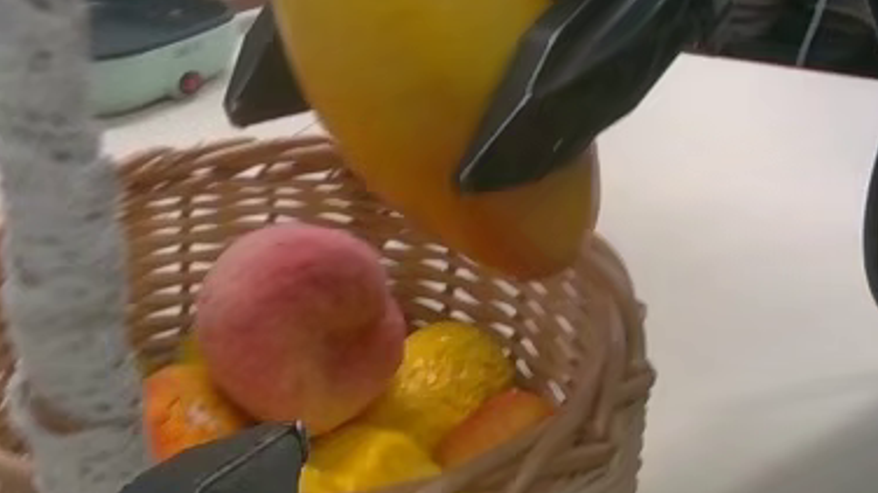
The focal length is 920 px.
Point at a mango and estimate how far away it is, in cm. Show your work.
Location: (412, 19)
Edges: (296, 79), (549, 3)
Span in pixels = sqrt((549 - 296)**2 + (79 - 3)**2) = 264 px
True span ~ 4.8 cm
Depth = focal length * true span / span in pixels = 920 * 4.8 / 264 = 16.7 cm
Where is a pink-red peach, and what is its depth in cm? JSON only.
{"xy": [300, 321], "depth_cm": 25.8}
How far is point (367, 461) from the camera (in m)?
0.264
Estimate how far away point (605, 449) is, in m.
0.202
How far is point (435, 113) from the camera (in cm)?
16.0
